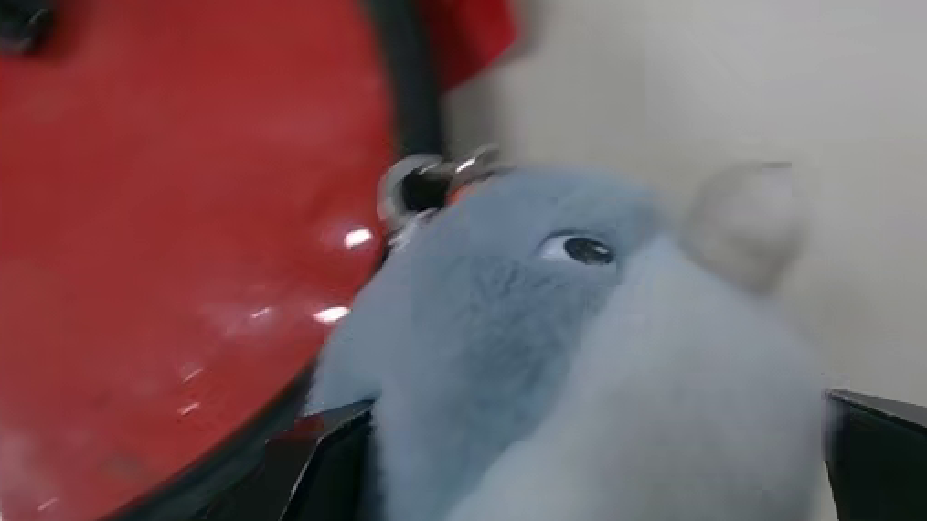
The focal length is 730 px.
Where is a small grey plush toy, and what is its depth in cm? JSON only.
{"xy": [598, 412], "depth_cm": 8.3}
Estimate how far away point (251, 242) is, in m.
0.135
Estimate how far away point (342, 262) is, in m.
0.132
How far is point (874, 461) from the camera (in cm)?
8.5
